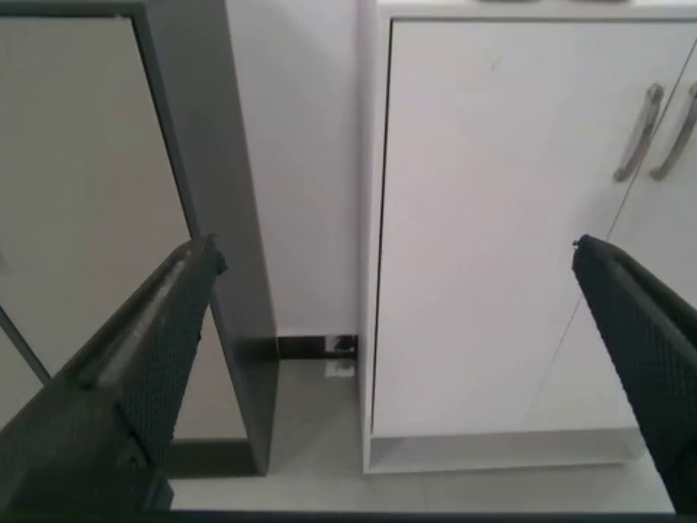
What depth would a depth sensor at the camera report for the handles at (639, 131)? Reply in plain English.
The handles at (639, 131) sits about 44.6 cm away.
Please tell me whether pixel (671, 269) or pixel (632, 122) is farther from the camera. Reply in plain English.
I'd go with pixel (671, 269).
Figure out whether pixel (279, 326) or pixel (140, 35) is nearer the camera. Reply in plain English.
Pixel (140, 35), I think.
